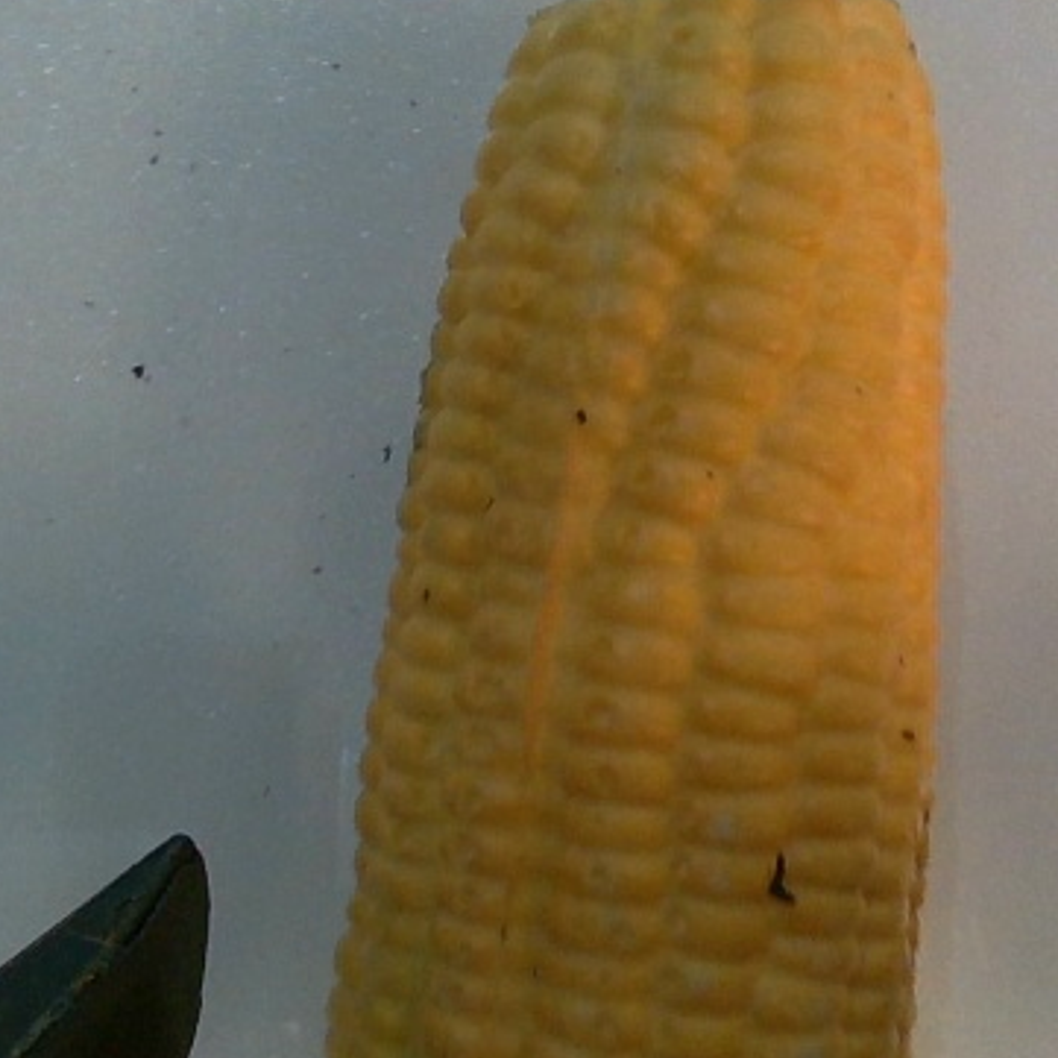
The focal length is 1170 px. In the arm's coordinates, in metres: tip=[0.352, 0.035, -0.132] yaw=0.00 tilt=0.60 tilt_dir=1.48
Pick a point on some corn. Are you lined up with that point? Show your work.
Corn: at (649, 704)
Spot straight below the gripper: (681, 888)
Offset right in the picture ≈ -0.005 m
Offset up in the picture ≈ 0.016 m
Picture right, in the arm's axes = (cos(yaw), sin(yaw)) = (cos(0.00), sin(0.00)) = (1.000, 0.000)
Picture up, in the arm's axes = (-sin(yaw), cos(yaw)) = (0.000, 1.000)
Move = offset right × picture right + offset up × picture up = -0.005 × (1.000, 0.000) + 0.016 × (0.000, 1.000) = (-0.005, 0.016) m
Goal = tip + move = (0.352, 0.035) + (-0.005, 0.016) = (0.347, 0.051) m
Length of the move = √((-0.005)² + 0.016²) = 0.017 m
Lined up (within 0.02 m)? 0.017 < 0.02, so yes
